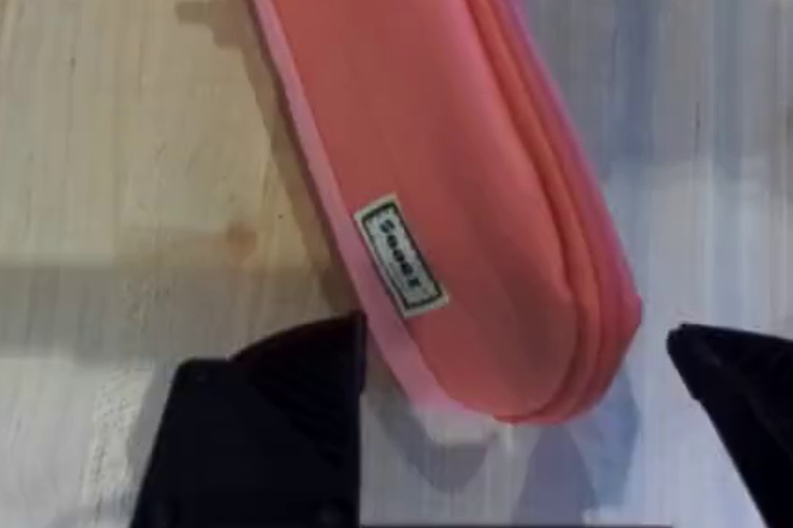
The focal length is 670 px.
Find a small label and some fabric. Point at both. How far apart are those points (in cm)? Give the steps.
Small label: pixel (408, 278), depth: about 21.0 cm
Fabric: pixel (462, 202), depth: about 19.5 cm
Gap in the image plane: about 2.6 cm
Depth gap = 21.0 - 19.5 = 1.5 cm
Straight-line distance = sqrt(gap in the image plane^2 + depth gap^2) = sqrt(2.6^2 + 1.5^2) = 3.0 cm
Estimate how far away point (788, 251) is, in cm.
30.1
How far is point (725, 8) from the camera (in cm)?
31.1
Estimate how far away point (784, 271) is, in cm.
29.8
